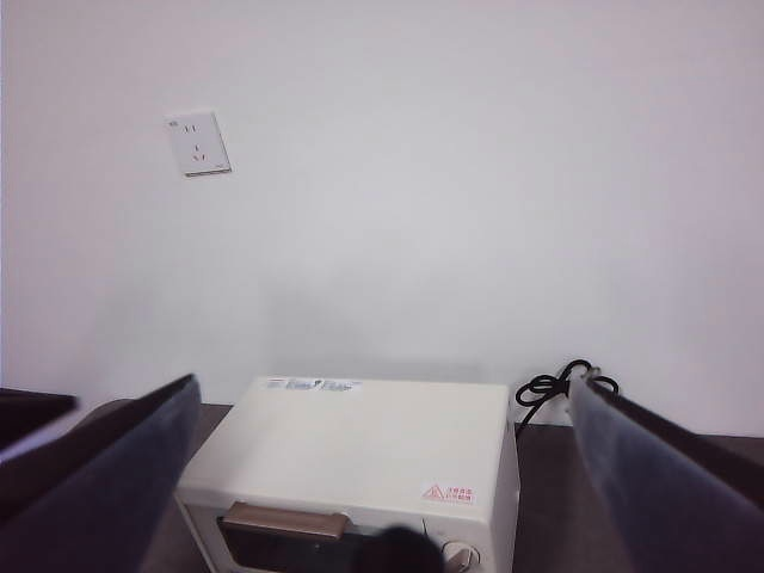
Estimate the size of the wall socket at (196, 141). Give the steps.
Actual size ≈ 8.4 cm
Edge pixels: (189, 115), (206, 173)
Size in the image = √((206 − 189)² + (173 − 115)²) = 60 px
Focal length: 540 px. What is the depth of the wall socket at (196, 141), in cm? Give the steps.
Distance from the camera = focal length × actual size / size in the image = 540 × 8.4 / 60 = 75.6 cm
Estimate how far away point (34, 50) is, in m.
0.78
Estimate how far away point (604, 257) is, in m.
0.72
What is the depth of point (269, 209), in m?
0.81
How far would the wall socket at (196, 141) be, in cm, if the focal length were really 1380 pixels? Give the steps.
Distance from the camera = focal length × actual size / size in the image = 1380 × 8.4 / 60 = 193.2 cm
